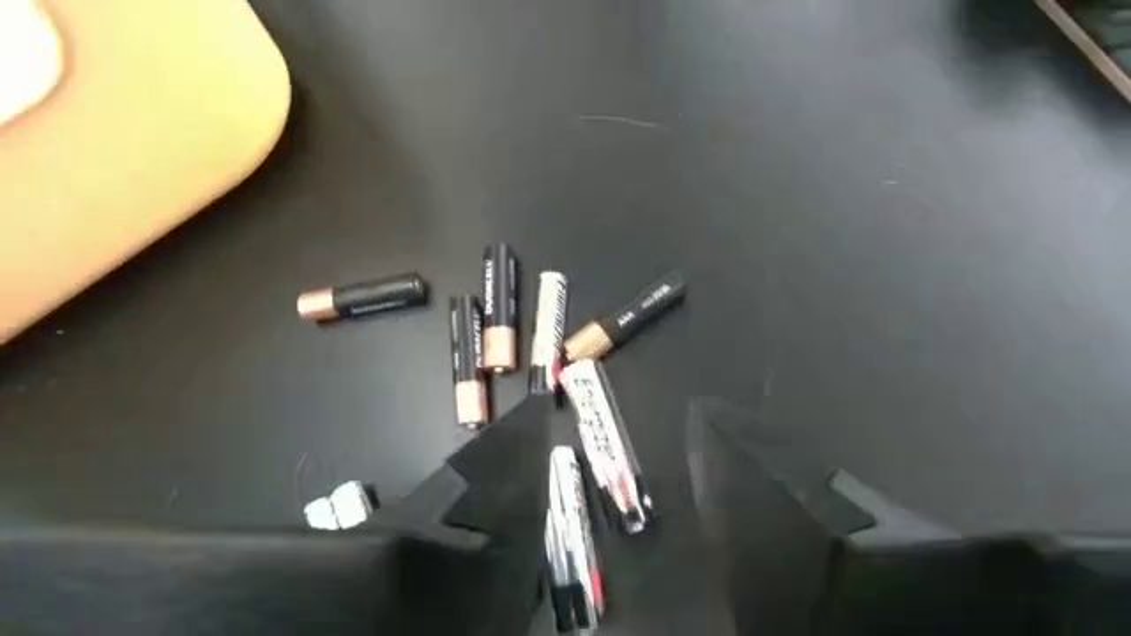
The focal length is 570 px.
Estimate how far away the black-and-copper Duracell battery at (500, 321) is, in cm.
19.7
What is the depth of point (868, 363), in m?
0.173
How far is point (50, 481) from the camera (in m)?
0.203
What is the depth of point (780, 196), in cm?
19.2
